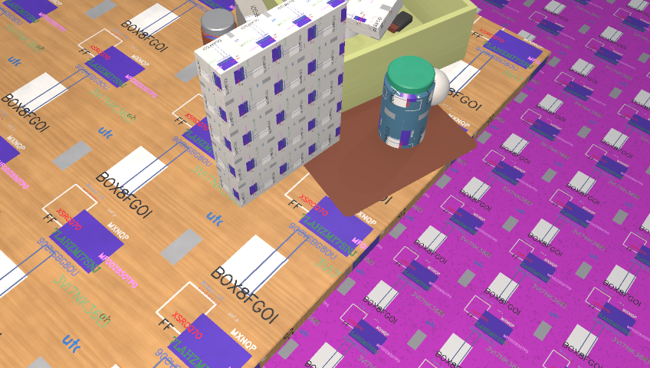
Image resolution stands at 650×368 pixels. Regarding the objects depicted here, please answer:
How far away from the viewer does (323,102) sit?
0.977 m

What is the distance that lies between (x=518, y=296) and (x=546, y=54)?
696mm

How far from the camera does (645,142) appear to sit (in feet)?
6.482

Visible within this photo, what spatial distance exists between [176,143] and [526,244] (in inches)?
42.30

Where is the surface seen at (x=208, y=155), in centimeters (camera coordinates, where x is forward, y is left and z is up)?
(106.6, 19.5, 4.8)

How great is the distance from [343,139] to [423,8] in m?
0.348

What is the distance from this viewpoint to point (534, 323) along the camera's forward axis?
161.1cm

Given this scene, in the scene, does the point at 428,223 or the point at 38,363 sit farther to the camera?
the point at 428,223

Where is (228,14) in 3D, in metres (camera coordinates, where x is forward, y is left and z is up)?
(1.096, 0.166, 0.291)

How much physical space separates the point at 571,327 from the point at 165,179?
3.659ft

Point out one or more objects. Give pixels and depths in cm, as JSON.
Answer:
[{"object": "jar", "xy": [406, 101], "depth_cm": 98.2}, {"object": "box", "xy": [274, 93], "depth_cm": 87.3}, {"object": "plug", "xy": [400, 22], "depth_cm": 124.5}]

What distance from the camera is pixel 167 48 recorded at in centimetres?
121.9

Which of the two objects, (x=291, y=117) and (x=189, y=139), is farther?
(x=189, y=139)

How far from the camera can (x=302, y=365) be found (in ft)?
5.044

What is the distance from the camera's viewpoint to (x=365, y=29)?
44.08 inches

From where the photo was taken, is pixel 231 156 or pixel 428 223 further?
pixel 428 223

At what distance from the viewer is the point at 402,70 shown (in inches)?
38.79

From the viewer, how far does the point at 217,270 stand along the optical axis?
93.8cm
